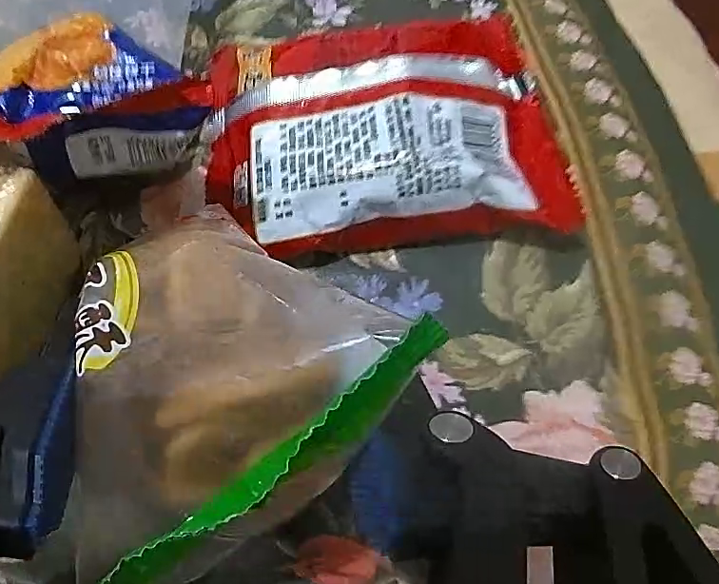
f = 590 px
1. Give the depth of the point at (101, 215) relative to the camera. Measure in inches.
7.2in.
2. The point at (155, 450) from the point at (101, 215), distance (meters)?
0.122m.
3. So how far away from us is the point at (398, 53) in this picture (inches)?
7.2in.
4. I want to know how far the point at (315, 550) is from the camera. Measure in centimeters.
13.3cm.
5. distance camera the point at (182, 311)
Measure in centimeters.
9.7cm.
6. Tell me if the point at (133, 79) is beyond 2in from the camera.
Yes.
